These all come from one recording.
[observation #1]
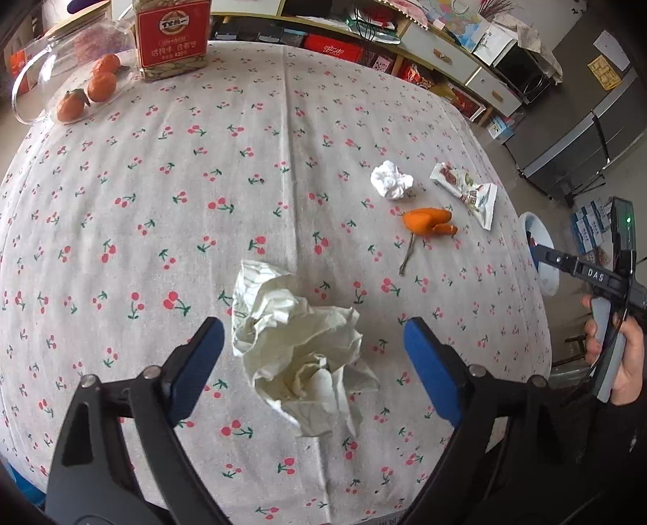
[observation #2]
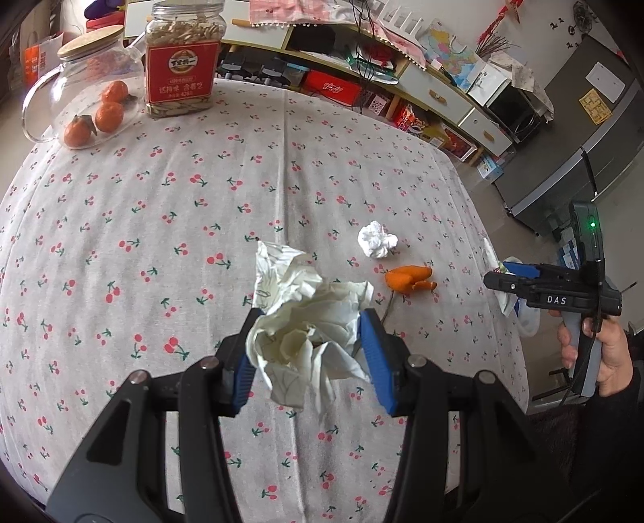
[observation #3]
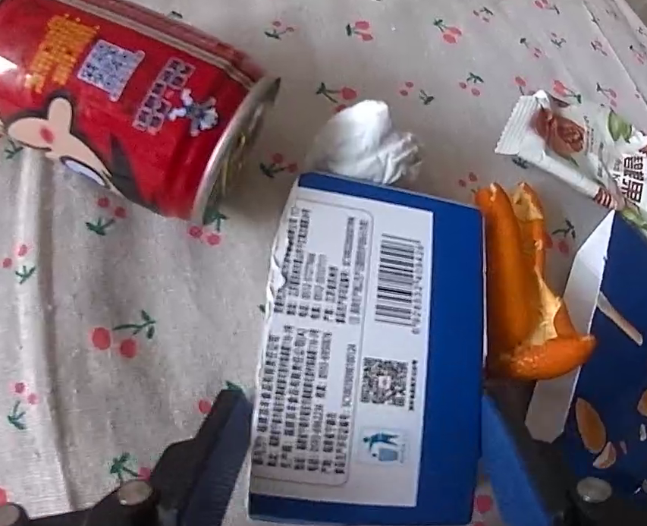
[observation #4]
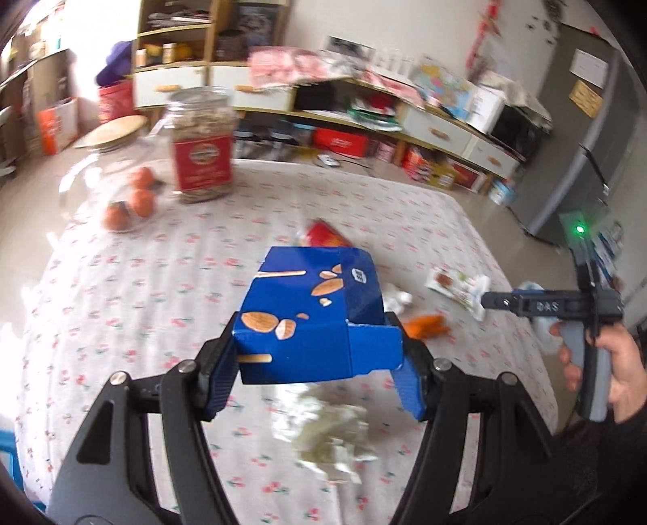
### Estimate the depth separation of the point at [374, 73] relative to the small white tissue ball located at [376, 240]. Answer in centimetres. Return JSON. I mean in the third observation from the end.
{"answer_cm": 62.8}

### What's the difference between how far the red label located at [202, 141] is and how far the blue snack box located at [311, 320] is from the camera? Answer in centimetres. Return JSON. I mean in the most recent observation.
{"answer_cm": 16.2}

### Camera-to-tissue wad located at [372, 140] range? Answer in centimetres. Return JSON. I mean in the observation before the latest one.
{"answer_cm": 12.4}

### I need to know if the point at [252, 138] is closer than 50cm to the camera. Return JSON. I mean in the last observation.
{"answer": false}

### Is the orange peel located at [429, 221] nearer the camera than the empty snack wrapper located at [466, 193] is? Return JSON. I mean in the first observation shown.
{"answer": true}

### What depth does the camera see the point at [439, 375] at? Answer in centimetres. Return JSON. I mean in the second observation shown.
{"answer_cm": 6.5}

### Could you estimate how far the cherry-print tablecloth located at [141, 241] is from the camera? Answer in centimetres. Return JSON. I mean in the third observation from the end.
{"answer_cm": 16.4}

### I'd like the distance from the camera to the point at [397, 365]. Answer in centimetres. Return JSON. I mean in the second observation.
{"answer_cm": 7.1}

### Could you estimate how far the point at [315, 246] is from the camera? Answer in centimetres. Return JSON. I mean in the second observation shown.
{"answer_cm": 22.6}

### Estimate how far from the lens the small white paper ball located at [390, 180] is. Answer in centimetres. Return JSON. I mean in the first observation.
{"answer_cm": 20.8}

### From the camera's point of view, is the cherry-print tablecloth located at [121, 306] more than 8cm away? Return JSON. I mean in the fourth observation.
{"answer": true}

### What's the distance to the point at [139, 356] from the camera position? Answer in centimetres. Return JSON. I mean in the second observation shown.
{"answer_cm": 12.8}

